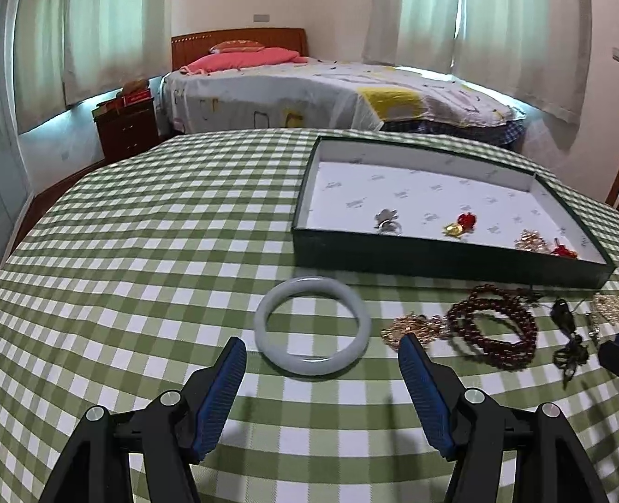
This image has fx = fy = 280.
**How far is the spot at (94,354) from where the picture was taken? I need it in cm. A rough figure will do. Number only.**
14

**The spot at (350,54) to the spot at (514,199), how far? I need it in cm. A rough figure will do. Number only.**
240

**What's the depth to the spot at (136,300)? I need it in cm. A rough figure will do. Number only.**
18

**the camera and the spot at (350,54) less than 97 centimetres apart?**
no

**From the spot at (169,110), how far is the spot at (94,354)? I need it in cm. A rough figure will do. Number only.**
209

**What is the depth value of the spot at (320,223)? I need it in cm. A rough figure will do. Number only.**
24

